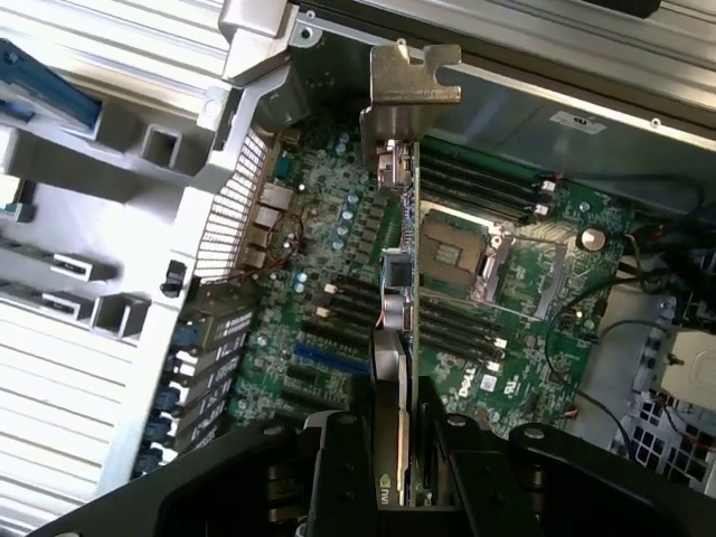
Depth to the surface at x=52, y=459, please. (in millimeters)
414 mm
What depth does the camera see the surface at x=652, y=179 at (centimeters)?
30.1 cm
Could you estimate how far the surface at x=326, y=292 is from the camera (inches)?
14.5 in
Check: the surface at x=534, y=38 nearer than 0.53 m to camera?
Yep
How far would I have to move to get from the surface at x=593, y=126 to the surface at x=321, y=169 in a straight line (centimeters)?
20.9 cm
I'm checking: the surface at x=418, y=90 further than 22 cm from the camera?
Nope
